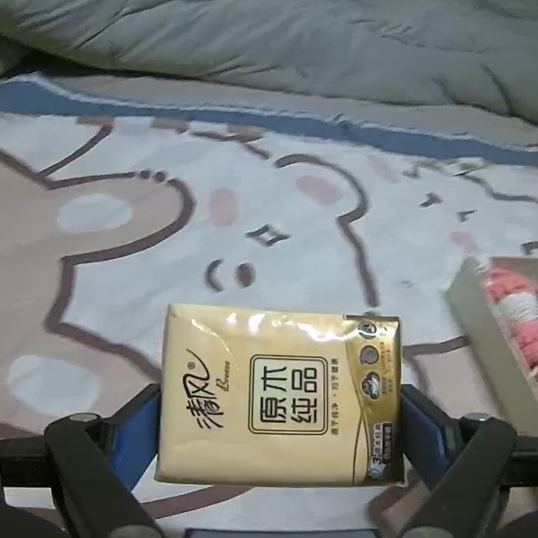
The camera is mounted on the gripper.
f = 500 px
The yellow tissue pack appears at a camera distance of 5.2 in.
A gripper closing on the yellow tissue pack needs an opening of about 2.6 in.
